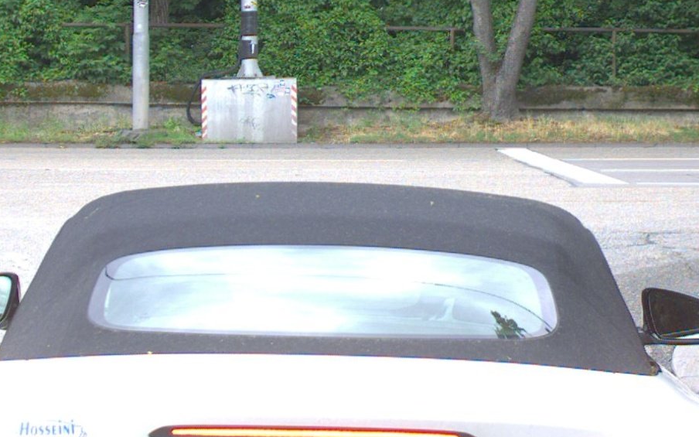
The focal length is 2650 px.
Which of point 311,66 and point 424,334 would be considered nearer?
point 424,334

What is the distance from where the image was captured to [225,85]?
39.0 metres

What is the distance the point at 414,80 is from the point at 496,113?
1406mm

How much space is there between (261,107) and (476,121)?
11.5 ft

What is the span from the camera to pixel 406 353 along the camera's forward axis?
17.3ft

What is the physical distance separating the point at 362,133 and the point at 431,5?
3288 millimetres

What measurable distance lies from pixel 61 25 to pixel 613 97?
8.60 metres

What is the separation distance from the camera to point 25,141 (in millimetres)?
38925

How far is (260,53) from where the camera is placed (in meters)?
41.2

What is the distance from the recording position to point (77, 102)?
40730mm

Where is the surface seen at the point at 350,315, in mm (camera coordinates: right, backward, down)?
(2, -4755, 174)

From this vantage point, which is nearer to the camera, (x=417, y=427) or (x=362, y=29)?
(x=417, y=427)

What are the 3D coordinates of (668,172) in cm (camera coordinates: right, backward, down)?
(390, -3229, -56)

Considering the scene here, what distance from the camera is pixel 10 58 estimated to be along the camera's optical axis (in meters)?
40.9

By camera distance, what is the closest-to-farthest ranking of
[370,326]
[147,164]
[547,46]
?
1. [370,326]
2. [147,164]
3. [547,46]

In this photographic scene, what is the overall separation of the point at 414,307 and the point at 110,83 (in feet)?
119

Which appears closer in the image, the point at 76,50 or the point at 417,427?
the point at 417,427

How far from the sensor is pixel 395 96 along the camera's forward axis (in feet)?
134

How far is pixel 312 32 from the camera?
41.1 meters

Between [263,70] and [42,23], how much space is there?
3.49 m

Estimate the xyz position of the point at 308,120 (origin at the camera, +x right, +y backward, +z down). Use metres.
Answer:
(-0.60, -39.14, -1.44)

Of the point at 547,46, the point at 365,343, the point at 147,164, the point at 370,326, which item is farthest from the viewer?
the point at 547,46

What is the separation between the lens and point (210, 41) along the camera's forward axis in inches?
1658
